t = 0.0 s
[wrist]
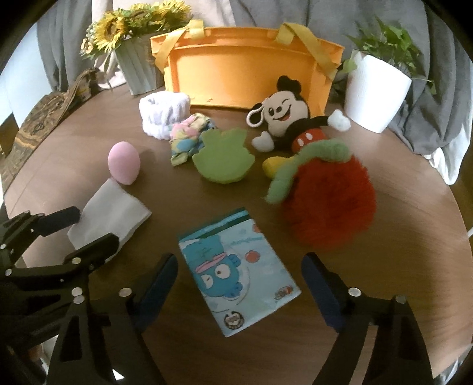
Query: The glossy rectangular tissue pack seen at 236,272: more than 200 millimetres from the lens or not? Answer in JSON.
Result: {"answer": false}
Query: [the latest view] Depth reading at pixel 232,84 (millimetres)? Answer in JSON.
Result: {"answer_mm": 235}
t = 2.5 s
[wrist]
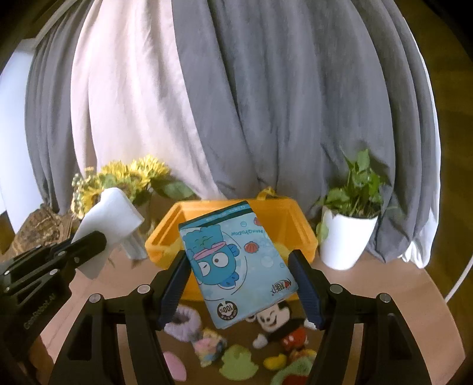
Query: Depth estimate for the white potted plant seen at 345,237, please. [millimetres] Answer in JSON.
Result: {"answer_mm": 329}
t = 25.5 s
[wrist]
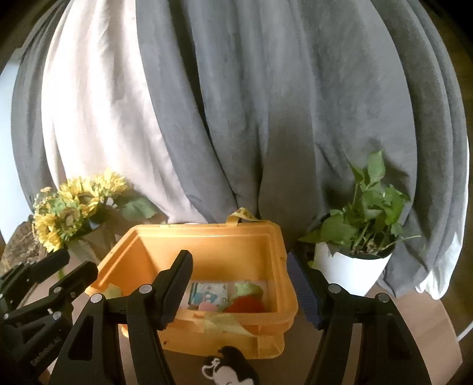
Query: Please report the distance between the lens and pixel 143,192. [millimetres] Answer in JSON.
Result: {"answer_mm": 386}
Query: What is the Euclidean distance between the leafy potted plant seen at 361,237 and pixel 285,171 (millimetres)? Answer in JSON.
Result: {"answer_mm": 165}
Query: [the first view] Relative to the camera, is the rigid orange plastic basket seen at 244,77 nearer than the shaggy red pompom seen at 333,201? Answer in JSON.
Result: {"answer": false}
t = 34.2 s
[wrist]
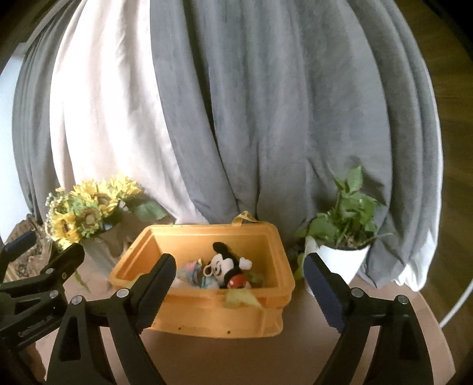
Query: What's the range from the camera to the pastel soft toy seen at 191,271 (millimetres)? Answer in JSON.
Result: {"answer_mm": 375}
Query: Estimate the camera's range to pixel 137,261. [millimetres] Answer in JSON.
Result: {"answer_mm": 297}
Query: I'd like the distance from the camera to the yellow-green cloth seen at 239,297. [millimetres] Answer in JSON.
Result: {"answer_mm": 204}
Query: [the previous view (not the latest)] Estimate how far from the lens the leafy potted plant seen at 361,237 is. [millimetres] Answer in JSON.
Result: {"answer_mm": 236}
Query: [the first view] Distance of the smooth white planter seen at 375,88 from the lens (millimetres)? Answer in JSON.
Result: {"answer_mm": 209}
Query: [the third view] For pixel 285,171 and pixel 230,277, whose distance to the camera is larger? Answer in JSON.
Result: {"answer": "pixel 230,277"}
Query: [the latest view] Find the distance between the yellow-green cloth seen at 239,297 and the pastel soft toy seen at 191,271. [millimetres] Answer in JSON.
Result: {"answer_mm": 204}
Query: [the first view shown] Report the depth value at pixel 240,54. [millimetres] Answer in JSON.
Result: {"answer_mm": 189}
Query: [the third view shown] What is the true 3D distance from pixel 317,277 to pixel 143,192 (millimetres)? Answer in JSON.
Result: {"answer_mm": 410}
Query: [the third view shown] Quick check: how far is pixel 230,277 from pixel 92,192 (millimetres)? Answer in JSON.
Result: {"answer_mm": 335}
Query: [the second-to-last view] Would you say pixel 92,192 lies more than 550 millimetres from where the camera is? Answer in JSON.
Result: {"answer": false}
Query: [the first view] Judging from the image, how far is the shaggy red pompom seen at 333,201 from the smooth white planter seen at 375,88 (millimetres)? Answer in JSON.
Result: {"answer_mm": 299}
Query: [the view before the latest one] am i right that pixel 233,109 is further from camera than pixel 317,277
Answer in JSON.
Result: {"answer": true}
